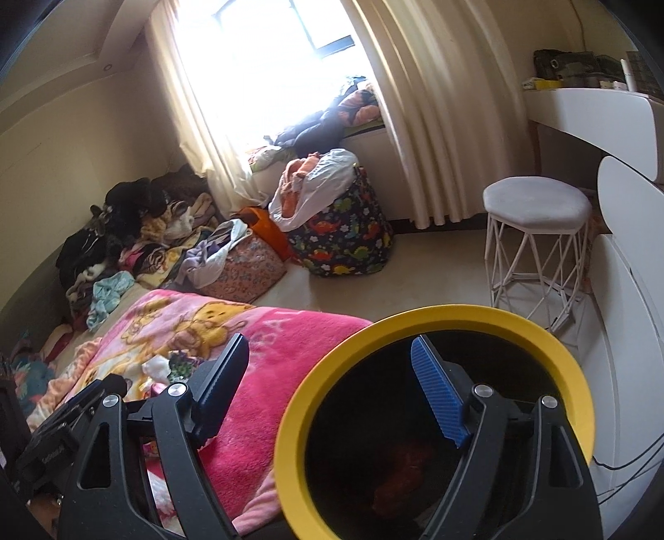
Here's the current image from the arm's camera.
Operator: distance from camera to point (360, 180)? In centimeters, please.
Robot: The camera depth at point (360, 180) is 113.9 cm.
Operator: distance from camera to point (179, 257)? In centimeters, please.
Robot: The camera depth at point (179, 257) is 153.7 cm.
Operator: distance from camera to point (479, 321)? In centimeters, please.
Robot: The camera depth at point (479, 321) is 22.3 cm.
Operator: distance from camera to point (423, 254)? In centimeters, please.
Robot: The camera depth at point (423, 254) is 124.8 cm.
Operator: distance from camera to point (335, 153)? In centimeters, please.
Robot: The camera depth at point (335, 153) is 112.0 cm.
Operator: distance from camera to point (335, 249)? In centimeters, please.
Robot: The camera depth at point (335, 249) is 120.1 cm.
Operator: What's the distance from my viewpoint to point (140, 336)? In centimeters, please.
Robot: Point (140, 336) lies at roughly 52.0 cm from the camera.
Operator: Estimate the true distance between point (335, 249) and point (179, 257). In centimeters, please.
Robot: Taking depth into account, point (335, 249) and point (179, 257) are 112.0 cm apart.
